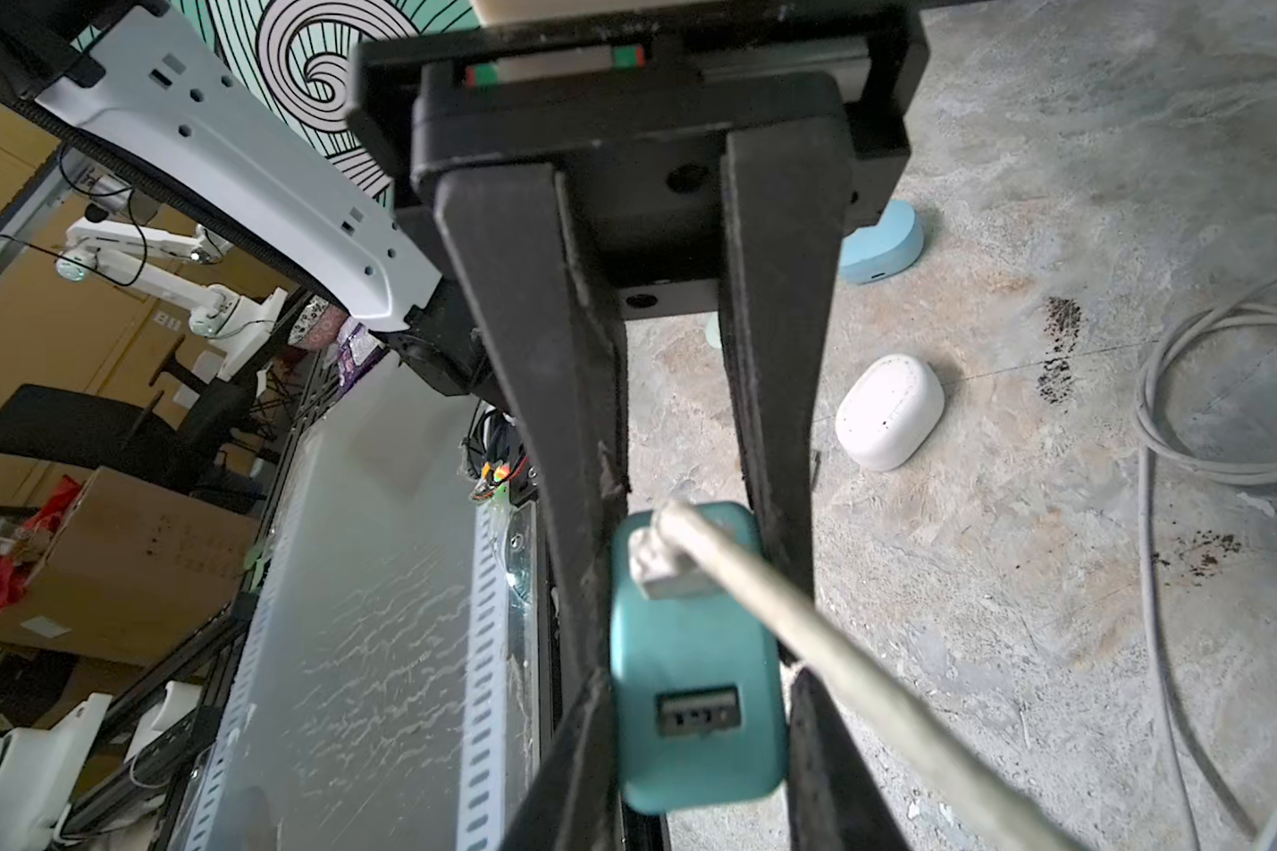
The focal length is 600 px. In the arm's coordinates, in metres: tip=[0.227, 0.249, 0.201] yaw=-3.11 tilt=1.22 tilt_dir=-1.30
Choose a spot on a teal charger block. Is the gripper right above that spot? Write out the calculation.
Teal charger block: at (702, 728)
Where the gripper would land: (695, 702)
Gap right in the picture ≈ 0.007 m
Gap up in the picture ≈ -0.005 m
Picture right, in the arm's axes = (cos(yaw), sin(yaw)) = (cos(-3.11), sin(-3.11)) = (-1.000, -0.032)
Picture up, in the arm's axes = (-sin(yaw), cos(yaw)) = (0.032, -1.000)
Move = gap right × picture right + gap up × picture up = 0.007 × (-1.000, -0.032) + (-0.005) × (0.032, -1.000) = (-0.007, 0.005) m
Target = tip + move = (0.227, 0.249) + (-0.007, 0.005) = (0.220, 0.254) m
Distance to move = √((-0.007)² + 0.005²) = 0.009 m
Lined up (within 0.02 m)? 0.009 < 0.02, so yes
